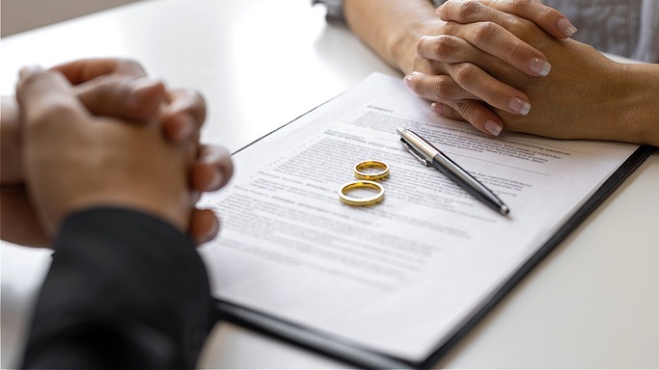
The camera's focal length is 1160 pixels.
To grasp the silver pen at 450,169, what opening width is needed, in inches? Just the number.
0.4
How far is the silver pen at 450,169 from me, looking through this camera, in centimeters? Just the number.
67.4
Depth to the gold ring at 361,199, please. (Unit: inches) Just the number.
25.4
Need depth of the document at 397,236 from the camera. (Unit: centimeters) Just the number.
61.8
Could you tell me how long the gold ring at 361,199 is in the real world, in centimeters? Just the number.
2.4
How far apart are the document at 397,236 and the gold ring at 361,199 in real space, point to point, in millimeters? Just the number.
38
